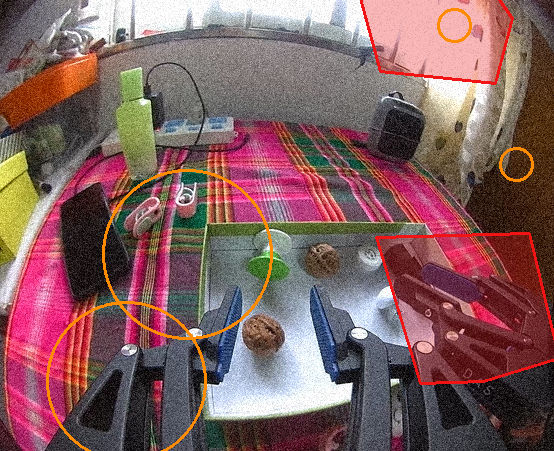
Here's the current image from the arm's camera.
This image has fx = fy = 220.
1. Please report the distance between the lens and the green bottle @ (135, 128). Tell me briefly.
Roughly 21.8 cm.
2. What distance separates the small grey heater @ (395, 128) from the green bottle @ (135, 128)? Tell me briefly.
Just about 43.5 cm.
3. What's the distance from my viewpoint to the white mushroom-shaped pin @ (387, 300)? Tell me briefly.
Roughly 16.5 cm.
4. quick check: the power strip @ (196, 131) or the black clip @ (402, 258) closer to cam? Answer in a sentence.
The closer one is the black clip.
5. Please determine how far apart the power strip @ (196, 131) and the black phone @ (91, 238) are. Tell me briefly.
Estimated: 24.0 cm.
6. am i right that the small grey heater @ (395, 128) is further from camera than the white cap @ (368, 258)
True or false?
true
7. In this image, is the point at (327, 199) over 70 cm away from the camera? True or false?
false
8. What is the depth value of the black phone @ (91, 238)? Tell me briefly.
Around 17.5 cm.
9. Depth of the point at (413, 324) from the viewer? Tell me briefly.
Around 16.9 cm.
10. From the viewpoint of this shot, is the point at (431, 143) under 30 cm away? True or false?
false
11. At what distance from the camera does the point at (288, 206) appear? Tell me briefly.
About 26.0 cm.
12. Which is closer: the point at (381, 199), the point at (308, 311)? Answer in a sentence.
The nearer one is the point at (308, 311).
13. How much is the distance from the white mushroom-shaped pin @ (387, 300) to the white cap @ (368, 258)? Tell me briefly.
Somewhere around 4.5 cm.
